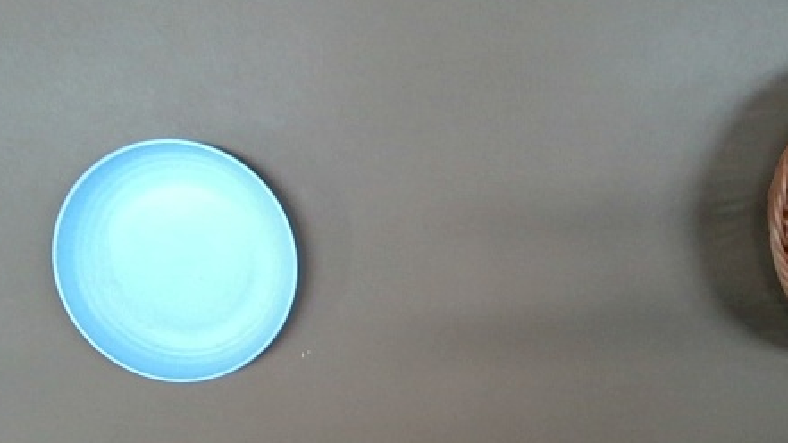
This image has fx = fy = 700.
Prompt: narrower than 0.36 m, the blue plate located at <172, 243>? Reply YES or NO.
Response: YES

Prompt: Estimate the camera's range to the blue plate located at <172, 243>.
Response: 57.5 cm

